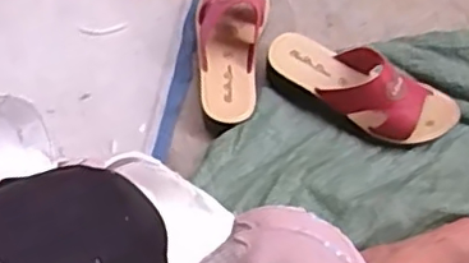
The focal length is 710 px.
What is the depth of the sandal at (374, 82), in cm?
83.0
